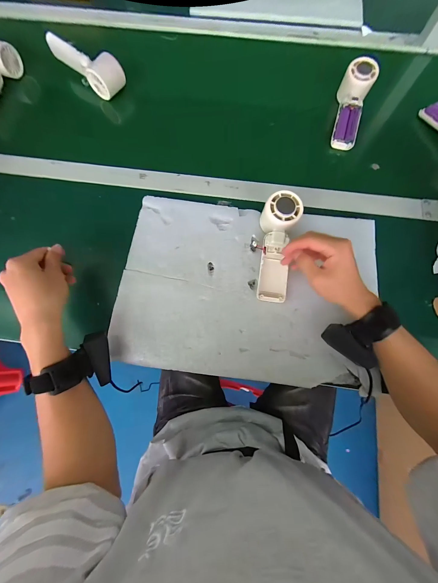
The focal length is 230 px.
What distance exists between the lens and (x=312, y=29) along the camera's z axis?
0.526m

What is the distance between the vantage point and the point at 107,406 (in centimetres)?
70.0

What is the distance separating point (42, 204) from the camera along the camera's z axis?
1.409 ft

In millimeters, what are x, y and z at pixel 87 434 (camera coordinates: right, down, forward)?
(-163, 178, 291)

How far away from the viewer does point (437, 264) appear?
0.382 metres

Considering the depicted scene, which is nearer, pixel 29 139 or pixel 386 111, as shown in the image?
pixel 29 139

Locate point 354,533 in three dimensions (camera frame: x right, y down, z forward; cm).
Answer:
(11.9, 21.4, 20.6)

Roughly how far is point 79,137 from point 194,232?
0.500 meters

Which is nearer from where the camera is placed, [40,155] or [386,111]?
[40,155]

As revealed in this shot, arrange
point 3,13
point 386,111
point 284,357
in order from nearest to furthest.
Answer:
1. point 284,357
2. point 3,13
3. point 386,111

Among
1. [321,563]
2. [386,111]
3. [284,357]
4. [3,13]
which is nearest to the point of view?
[321,563]

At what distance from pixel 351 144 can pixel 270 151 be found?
0.202m

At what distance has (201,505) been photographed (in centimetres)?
23.2

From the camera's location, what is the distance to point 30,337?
0.273 meters

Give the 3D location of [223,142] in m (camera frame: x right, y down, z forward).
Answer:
(0.010, -0.383, 0.600)

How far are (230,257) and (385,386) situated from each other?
0.958 ft

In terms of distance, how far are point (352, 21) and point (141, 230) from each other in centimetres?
68.3

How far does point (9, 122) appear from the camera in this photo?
1.696ft

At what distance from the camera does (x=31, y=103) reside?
1.765 ft

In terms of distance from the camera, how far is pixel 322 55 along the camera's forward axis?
477 mm

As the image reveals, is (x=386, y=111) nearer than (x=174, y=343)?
No

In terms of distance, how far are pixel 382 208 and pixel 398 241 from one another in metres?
0.104

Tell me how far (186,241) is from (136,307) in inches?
5.30
